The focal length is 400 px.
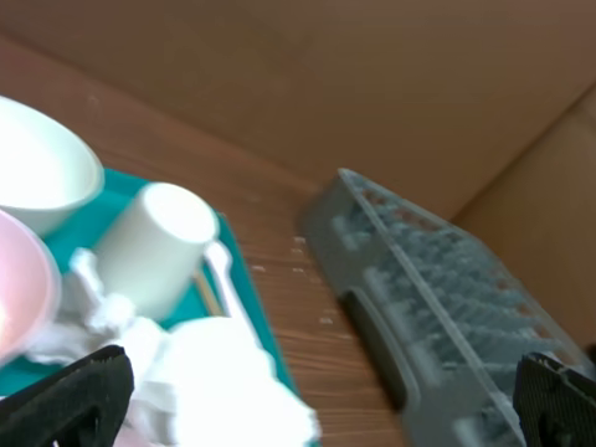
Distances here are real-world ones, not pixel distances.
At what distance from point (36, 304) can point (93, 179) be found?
124 mm

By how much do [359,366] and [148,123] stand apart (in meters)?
0.401

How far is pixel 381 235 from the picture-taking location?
0.494 meters

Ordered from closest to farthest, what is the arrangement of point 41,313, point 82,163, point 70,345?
point 41,313, point 70,345, point 82,163

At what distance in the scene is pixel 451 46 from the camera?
0.684 m

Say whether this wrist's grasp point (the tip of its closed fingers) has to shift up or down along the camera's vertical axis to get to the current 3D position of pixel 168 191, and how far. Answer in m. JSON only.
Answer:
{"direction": "up", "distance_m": 0.056}

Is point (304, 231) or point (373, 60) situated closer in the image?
point (304, 231)

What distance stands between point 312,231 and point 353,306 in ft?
0.431

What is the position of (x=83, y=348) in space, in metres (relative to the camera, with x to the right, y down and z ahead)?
(-0.122, 0.071, 0.237)

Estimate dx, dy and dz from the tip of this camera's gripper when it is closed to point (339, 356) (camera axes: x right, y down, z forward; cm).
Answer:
(3.9, 10.8, 33.1)

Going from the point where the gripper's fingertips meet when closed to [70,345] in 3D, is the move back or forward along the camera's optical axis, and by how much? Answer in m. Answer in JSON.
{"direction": "forward", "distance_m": 0.140}

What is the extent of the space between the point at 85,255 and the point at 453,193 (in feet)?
2.989

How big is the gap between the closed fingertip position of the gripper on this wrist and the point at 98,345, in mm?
189

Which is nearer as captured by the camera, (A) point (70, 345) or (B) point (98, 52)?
(A) point (70, 345)

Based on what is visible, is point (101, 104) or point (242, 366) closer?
point (242, 366)

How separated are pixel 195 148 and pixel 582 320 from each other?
0.831 metres

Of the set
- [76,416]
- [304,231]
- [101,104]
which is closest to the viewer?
[76,416]

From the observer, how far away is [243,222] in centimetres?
50.7

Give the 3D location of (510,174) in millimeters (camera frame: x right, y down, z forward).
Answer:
(535, -123, 977)

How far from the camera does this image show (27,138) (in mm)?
320

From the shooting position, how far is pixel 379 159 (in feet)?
2.672

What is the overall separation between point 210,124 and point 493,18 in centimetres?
51.5

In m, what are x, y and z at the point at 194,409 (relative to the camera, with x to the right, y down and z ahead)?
(-0.055, 0.099, 0.218)

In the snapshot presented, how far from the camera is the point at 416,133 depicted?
0.800 metres

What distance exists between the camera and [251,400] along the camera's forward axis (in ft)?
0.796

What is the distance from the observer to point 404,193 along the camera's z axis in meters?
0.918

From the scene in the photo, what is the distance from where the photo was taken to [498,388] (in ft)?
1.173
